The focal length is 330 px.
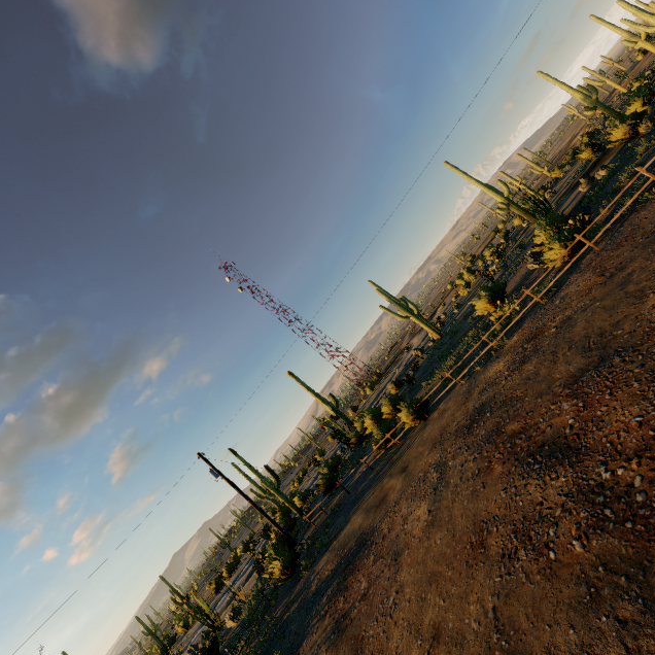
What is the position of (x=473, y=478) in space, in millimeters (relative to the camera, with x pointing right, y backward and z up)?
(3667, -8251, -3782)

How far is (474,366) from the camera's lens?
15417mm

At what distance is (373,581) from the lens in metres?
9.36

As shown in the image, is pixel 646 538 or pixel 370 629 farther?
pixel 370 629

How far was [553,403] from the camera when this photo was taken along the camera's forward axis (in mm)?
7417

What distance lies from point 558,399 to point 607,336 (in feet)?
6.05

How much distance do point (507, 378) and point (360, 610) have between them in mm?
8116

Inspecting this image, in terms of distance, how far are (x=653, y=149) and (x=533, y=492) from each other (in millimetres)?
18899

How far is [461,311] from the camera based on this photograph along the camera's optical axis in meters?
35.2

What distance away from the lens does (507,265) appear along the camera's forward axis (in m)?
29.6

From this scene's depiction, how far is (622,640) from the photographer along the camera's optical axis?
3.44 m

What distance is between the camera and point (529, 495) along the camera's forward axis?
607cm

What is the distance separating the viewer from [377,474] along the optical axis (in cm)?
1781

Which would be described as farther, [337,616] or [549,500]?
[337,616]

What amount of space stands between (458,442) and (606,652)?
292 inches

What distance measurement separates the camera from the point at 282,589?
17867 millimetres

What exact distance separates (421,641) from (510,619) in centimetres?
218

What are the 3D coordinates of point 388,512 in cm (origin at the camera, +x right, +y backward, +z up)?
(228, -1217, -682)

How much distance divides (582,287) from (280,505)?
39227 mm

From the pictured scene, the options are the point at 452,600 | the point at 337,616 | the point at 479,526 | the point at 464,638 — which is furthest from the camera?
the point at 337,616

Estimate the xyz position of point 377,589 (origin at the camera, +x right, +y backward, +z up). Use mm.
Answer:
(1357, -8858, -7035)

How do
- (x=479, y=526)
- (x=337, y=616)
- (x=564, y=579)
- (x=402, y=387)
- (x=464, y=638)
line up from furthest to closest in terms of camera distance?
1. (x=402, y=387)
2. (x=337, y=616)
3. (x=479, y=526)
4. (x=464, y=638)
5. (x=564, y=579)

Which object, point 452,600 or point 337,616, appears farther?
point 337,616
